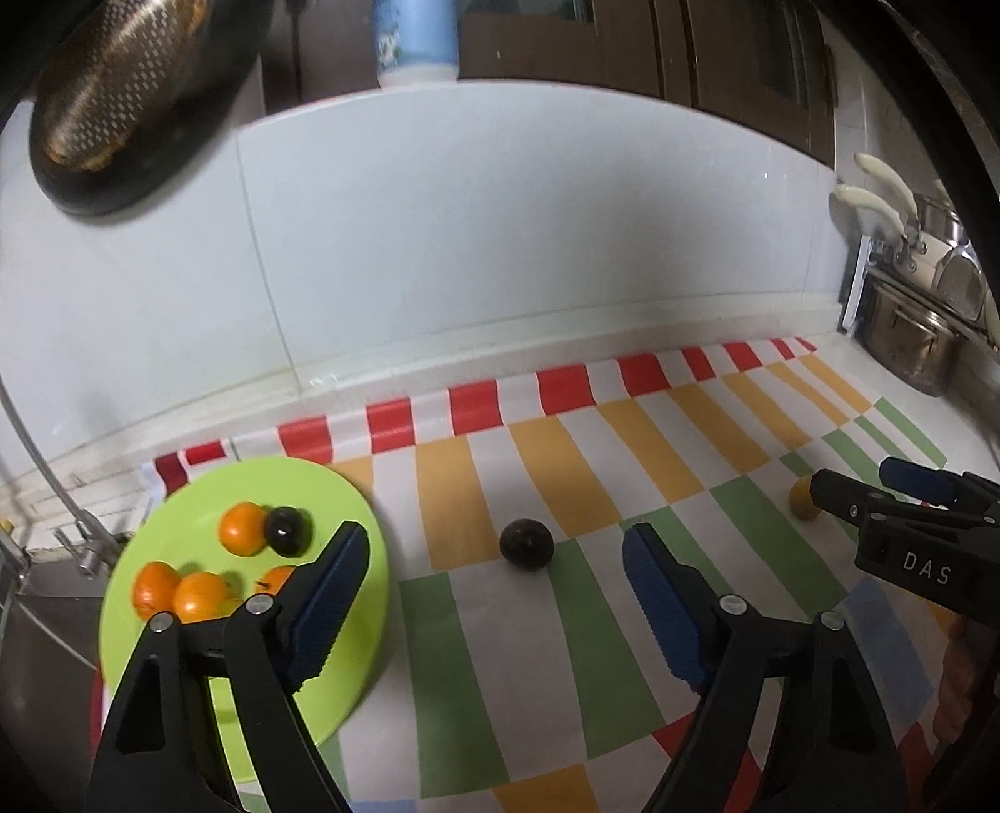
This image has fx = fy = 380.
If the robot kept only the left half of the image, would the yellow fruit at pixel (799, 499) still be visible?
no
If someone behind the camera can't find the yellow fruit at pixel (799, 499), should I say check to the right or left of the loose dark plum?
right
